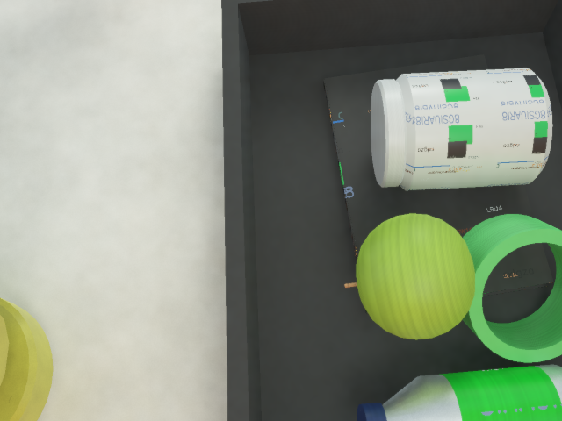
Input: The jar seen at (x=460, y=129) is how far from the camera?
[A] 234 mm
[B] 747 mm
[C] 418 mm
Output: [C]
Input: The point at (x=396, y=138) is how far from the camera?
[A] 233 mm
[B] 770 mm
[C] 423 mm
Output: [C]
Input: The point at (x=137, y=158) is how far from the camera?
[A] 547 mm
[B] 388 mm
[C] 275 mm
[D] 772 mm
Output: [A]
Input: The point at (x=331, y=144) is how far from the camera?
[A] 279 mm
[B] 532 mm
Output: [B]
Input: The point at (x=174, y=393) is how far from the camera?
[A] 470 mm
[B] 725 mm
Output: [A]
